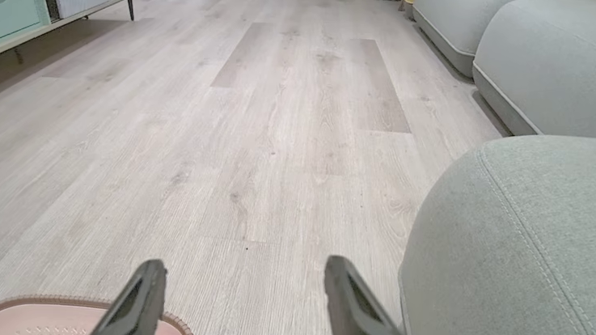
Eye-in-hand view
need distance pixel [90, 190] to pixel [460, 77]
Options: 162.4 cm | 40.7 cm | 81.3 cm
162.4 cm
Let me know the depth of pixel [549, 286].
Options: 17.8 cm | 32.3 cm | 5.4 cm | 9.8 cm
32.3 cm
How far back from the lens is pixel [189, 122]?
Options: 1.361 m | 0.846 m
1.361 m
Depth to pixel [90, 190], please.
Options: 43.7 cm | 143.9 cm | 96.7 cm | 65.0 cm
96.7 cm
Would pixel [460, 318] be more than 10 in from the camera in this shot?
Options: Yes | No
Yes
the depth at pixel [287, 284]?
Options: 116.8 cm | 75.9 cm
75.9 cm
